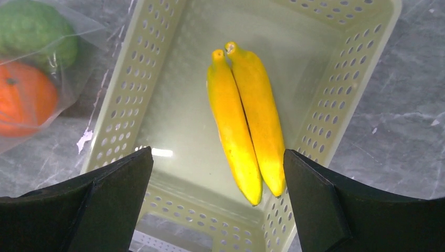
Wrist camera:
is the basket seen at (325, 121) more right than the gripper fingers Yep
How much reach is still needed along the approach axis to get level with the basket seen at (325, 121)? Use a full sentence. Moving straight along its axis, the tool tip reaches the level of the basket seen at (325, 121) after 70 mm.
